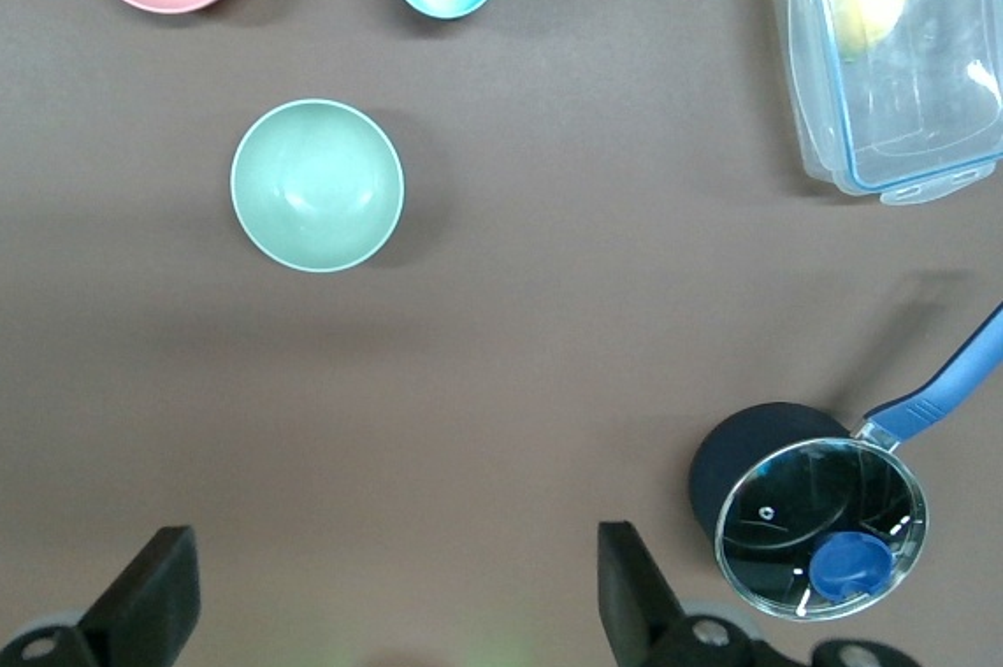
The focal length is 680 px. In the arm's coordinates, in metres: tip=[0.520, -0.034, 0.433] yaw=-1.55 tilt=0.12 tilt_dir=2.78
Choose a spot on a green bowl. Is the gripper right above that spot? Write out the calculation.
Green bowl: pixel (318, 186)
Going straight down, the gripper lands at: (451, 238)
Error right in the image ≈ -0.110 m
Error up in the image ≈ 0.046 m
Image right, in the arm's axes = (cos(yaw), sin(yaw)) = (cos(-1.55), sin(-1.55)) = (0.021, -1.000)
Image up, in the arm's axes = (-sin(yaw), cos(yaw)) = (1.000, 0.021)
Move = error right × image right + error up × image up = -0.110 × (0.021, -1.000) + 0.046 × (1.000, 0.021) = (0.044, 0.111) m
Goal = tip + move = (0.520, -0.034) + (0.044, 0.111) = (0.564, 0.077) m
Length of the move = √(0.044² + 0.111²) = 0.119 m
Lined up (within 0.02 m)? 0.119 ≥ 0.02, so no
